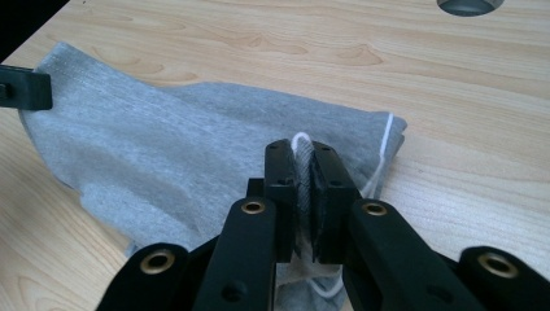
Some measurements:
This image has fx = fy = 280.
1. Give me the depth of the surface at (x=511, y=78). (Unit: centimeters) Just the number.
19.6
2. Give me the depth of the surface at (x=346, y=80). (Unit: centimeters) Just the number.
23.2
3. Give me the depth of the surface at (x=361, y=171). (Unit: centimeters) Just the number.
14.1
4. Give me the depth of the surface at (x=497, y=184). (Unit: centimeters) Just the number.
16.6
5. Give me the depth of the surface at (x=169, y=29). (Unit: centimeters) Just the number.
33.8
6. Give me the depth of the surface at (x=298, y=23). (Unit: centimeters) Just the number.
28.1
